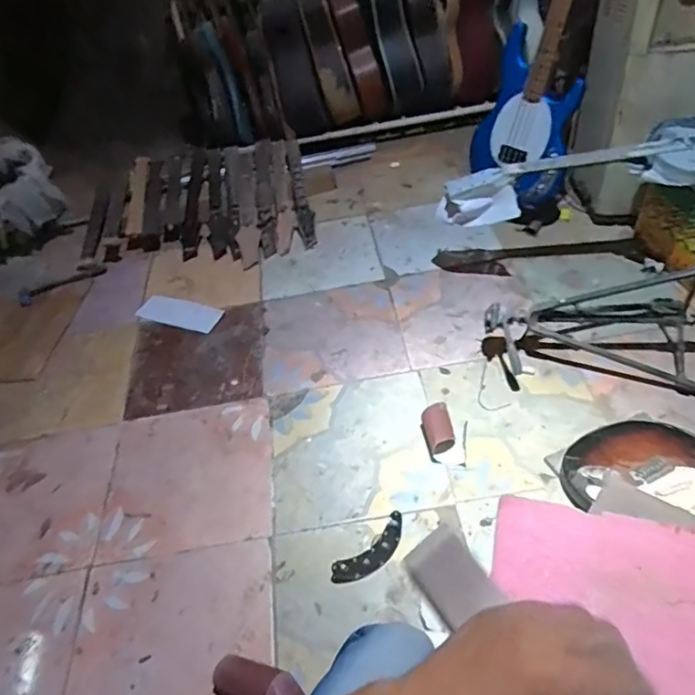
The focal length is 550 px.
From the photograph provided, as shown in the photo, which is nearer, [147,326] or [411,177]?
[147,326]

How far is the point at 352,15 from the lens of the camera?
2.020 meters

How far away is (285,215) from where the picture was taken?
1.935 meters

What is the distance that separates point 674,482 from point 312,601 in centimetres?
75.4

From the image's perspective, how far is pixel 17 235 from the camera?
1942 millimetres

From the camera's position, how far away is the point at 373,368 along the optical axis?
4.883 ft

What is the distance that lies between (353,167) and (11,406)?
4.620 feet

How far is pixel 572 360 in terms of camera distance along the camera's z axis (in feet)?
4.638

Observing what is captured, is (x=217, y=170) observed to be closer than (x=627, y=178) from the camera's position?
No

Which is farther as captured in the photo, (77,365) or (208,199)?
(208,199)

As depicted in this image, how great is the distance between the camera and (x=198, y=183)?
6.829 ft

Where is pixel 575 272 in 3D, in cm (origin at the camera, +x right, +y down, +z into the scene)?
(65.5, -21.7, 158.1)

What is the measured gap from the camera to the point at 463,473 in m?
1.231

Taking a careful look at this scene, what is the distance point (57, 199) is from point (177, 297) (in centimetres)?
70.7

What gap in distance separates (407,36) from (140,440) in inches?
68.18

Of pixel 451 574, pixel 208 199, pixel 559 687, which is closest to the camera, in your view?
pixel 559 687

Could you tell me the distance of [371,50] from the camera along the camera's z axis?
2076mm

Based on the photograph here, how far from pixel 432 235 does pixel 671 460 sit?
3.282 ft

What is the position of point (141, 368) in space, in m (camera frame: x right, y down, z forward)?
(-0.578, 0.058, 1.542)

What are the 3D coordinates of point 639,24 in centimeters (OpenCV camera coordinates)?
(75.0, -83.0, 140.9)

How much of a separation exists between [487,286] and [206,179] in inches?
45.63

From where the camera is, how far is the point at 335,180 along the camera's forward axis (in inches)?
81.06

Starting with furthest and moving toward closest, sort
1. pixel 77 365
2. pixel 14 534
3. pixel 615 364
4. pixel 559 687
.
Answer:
pixel 77 365 → pixel 615 364 → pixel 14 534 → pixel 559 687
